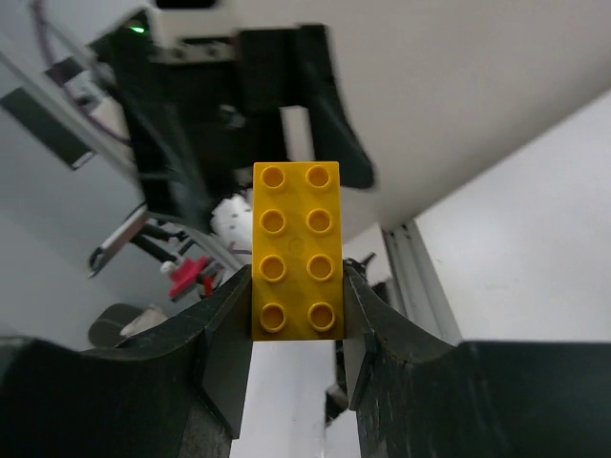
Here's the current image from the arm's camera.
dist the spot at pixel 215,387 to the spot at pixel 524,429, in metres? around 0.070 m
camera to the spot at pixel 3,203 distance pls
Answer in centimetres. around 240.1 cm
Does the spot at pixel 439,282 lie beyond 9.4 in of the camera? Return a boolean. true
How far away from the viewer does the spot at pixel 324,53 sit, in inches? around 9.6 in
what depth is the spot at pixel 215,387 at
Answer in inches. around 3.3 in
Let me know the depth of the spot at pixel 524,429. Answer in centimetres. around 2.9 cm
